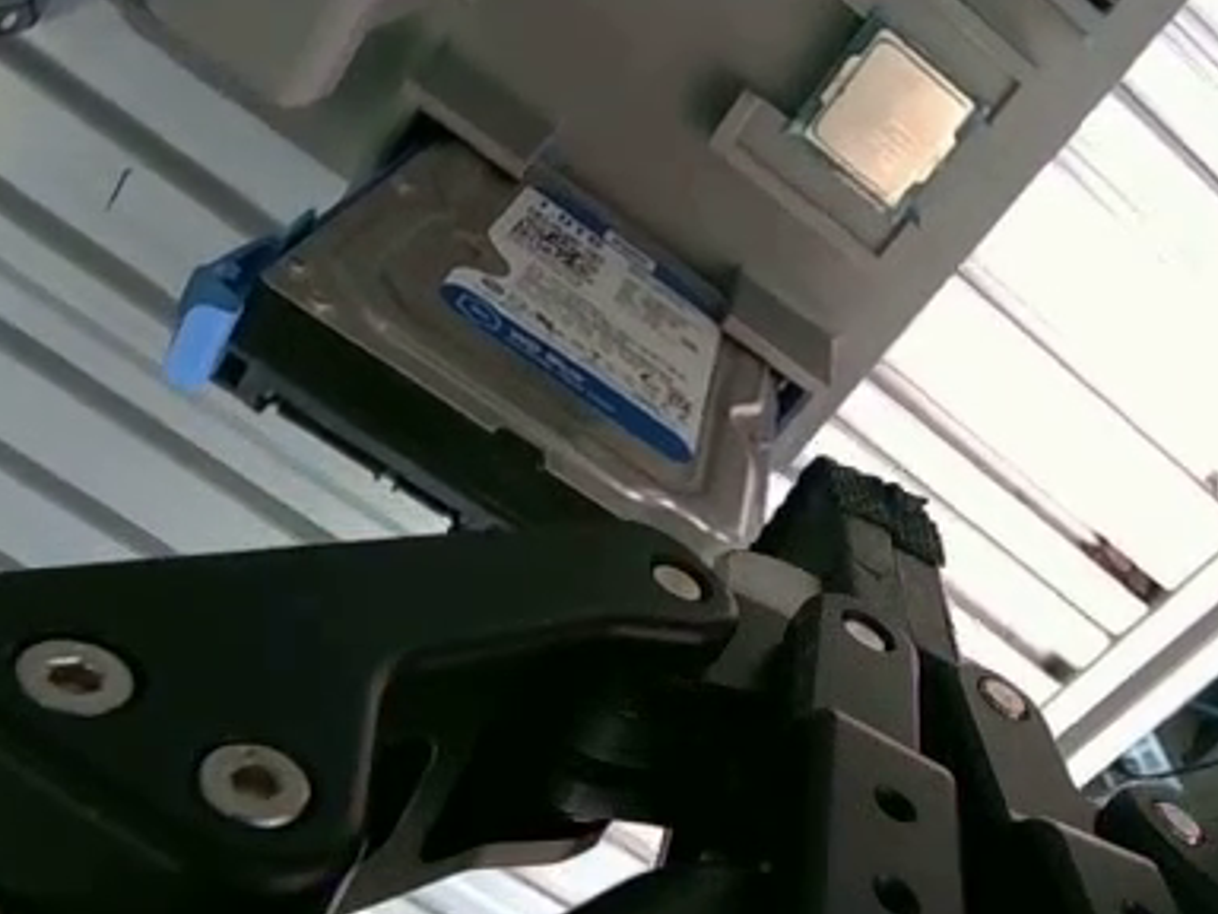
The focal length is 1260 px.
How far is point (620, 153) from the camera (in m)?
0.333
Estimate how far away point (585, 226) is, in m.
0.315
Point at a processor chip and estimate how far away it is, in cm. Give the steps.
Position in the image: (886, 119)
Edges: (837, 74), (939, 164)
Apparent span = √((939 − 837)² + (164 − 74)²) = 136 px
Physical span ≈ 3.4 cm
Distance = focal length × physical span ÷ apparent span = 1260 × 3.4 ÷ 136 = 31.5 cm
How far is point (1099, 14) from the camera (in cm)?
29.1
